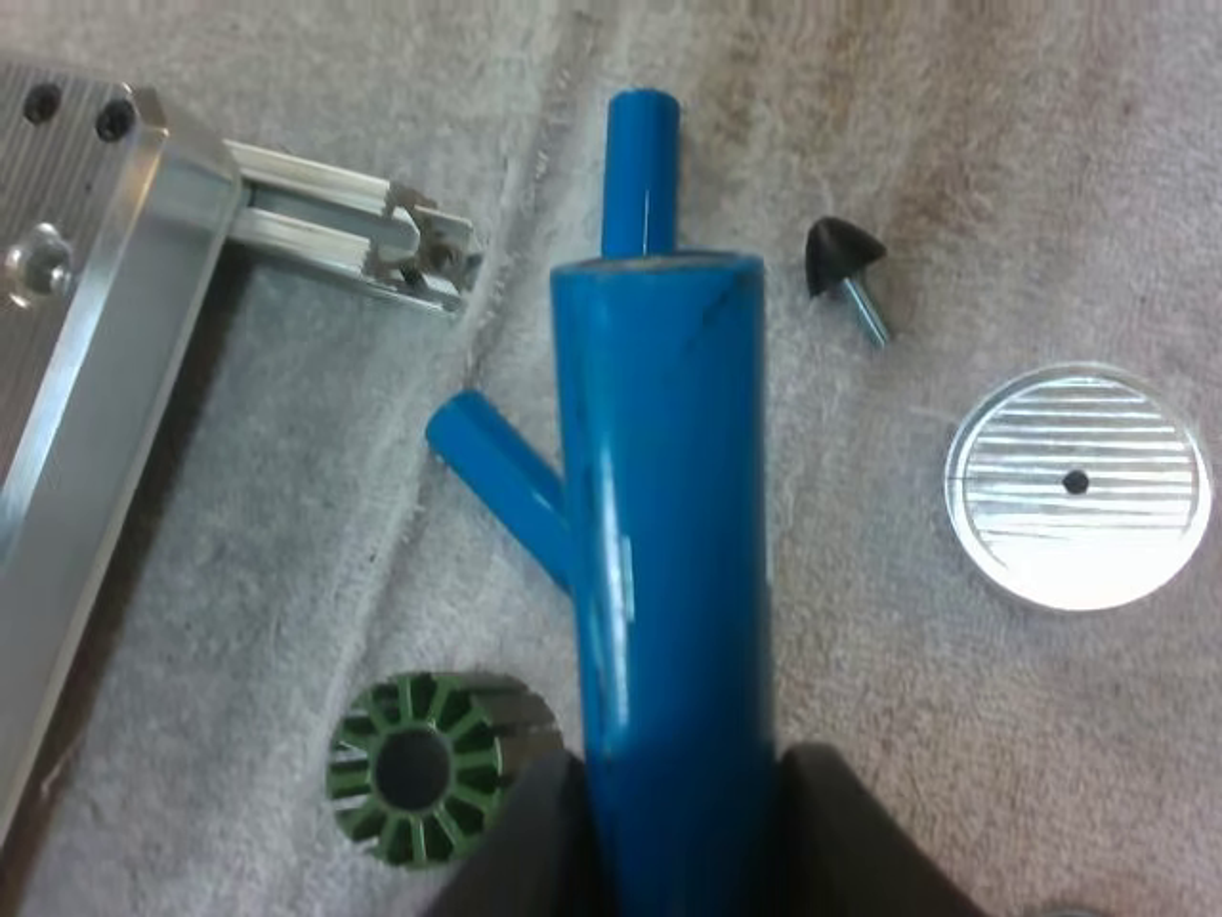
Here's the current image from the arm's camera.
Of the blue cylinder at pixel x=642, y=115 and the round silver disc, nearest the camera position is the round silver disc.
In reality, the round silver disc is 1.9 in wide.
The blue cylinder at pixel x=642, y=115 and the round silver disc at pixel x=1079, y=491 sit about 5.3 in from each other.
